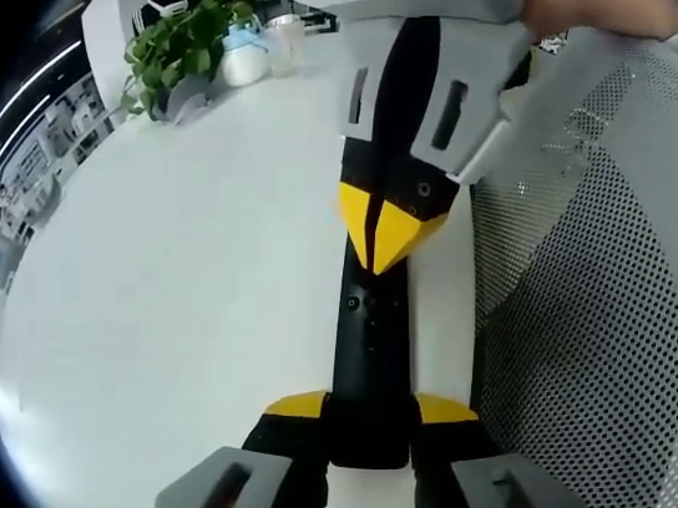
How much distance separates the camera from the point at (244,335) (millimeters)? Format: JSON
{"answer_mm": 149}
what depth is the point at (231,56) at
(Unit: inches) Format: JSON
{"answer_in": 17.8}
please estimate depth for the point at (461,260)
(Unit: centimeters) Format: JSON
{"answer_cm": 16.2}
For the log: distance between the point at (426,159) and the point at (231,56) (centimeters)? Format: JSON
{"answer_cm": 63.0}
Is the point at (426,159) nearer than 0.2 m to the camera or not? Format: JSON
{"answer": true}
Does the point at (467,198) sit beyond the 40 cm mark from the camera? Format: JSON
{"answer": false}
